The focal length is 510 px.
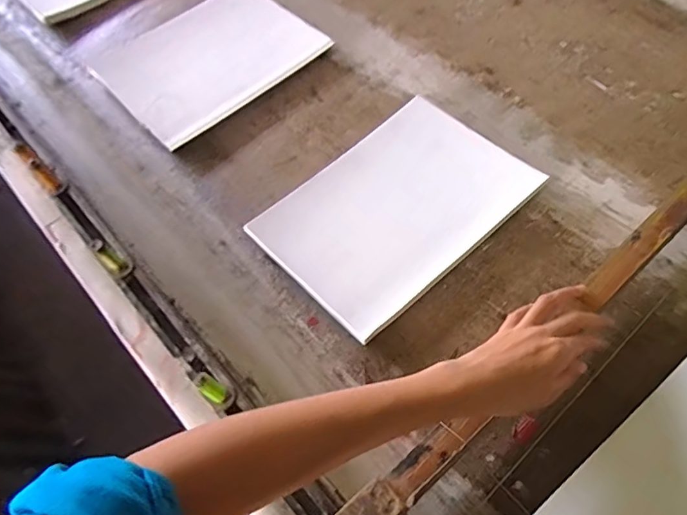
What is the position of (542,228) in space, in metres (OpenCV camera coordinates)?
(0.218, -0.031, 0.535)

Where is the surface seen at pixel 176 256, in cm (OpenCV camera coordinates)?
(-18.3, 0.1, 61.9)

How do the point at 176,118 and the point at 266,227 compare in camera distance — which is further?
the point at 176,118

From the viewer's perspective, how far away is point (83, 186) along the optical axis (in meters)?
0.70

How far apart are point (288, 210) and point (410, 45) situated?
0.32m

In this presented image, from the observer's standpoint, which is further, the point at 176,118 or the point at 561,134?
the point at 176,118

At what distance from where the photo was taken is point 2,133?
30.47 inches

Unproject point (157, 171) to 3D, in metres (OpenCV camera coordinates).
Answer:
(-0.221, -0.104, 0.678)

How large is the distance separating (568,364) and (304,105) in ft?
1.58

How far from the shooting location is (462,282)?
1.703 feet

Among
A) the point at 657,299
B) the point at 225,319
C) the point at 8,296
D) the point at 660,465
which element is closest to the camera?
the point at 660,465

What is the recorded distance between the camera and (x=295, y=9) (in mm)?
820

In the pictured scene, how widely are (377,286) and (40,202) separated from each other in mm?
435

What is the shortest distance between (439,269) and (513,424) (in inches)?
6.72

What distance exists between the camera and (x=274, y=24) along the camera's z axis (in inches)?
29.98

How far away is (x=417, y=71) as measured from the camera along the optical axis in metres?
0.70

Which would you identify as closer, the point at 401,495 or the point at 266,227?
the point at 401,495

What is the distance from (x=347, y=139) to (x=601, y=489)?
480mm

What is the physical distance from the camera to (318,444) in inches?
12.85

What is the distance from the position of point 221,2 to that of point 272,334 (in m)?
0.56

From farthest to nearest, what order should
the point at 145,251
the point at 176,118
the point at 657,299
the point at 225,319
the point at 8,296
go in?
1. the point at 8,296
2. the point at 176,118
3. the point at 145,251
4. the point at 225,319
5. the point at 657,299

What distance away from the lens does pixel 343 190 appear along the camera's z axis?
599mm

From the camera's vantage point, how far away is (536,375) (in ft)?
1.20
